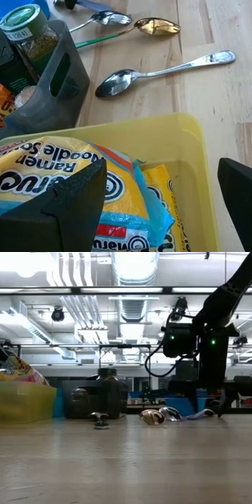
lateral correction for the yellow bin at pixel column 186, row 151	Right: 29 millimeters.
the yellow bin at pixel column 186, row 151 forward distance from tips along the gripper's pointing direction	90 millimeters.
